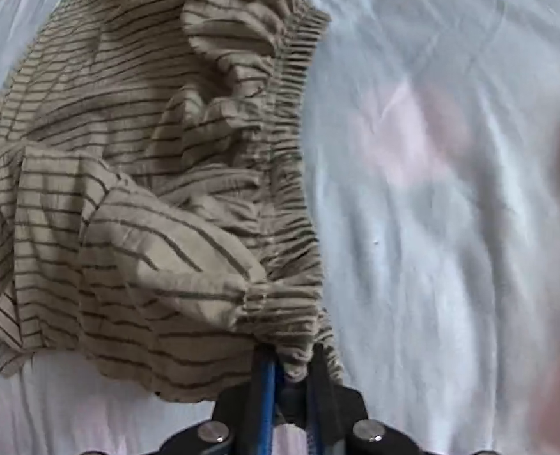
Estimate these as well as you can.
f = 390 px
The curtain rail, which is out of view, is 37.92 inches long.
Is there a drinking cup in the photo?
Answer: No, there is no drinking cup in view.
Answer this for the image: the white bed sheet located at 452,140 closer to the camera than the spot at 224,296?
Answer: no
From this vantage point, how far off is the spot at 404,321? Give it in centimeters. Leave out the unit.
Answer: 17.6
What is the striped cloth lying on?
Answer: A pale sheet with pink patches
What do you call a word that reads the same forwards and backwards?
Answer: A palindrome
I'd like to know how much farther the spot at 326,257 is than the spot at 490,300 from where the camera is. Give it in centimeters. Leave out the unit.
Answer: 3.3
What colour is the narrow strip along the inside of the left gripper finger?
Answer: The strip is blue.
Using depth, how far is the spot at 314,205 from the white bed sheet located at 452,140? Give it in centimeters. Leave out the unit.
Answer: 8.4
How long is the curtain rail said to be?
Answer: The curtain rail is said to be 37.92 inches long.
